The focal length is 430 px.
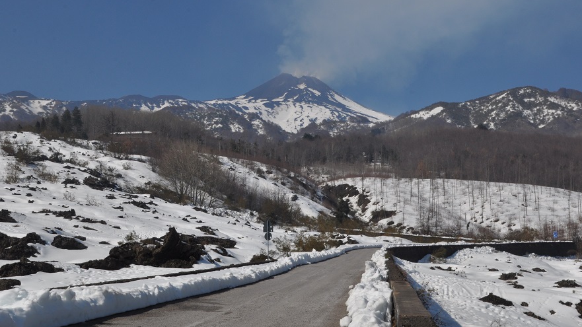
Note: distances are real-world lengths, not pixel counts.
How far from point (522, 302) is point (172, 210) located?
4723cm

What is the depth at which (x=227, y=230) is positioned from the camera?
1931 inches

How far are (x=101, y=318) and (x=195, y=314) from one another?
179 centimetres

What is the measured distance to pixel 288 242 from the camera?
136 feet

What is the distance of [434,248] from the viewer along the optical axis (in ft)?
173

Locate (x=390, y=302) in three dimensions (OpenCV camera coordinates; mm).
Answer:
(2042, 2859, 8915)

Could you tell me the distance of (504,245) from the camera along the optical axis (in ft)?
202

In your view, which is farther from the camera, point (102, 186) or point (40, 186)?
point (102, 186)

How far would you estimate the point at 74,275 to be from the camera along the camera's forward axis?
61.2 ft

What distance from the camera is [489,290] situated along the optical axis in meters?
20.6

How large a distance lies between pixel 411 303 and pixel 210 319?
379cm

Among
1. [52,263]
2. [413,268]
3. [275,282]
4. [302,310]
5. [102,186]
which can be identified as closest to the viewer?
[302,310]

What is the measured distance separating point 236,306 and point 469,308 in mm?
7698

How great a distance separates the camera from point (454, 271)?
34349 millimetres

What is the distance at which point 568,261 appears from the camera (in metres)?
60.5

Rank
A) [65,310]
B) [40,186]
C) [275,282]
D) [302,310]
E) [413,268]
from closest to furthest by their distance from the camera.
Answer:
[65,310], [302,310], [275,282], [413,268], [40,186]

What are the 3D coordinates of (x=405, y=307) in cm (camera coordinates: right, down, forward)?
(194, 244, 734)

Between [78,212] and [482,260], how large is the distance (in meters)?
43.0

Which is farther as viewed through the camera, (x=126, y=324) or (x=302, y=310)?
(x=302, y=310)

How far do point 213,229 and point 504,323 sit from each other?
38.5 metres

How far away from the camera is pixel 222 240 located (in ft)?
131

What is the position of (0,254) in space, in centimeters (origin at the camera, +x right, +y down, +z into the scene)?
(-1468, 462, 2173)

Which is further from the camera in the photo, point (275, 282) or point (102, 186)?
point (102, 186)
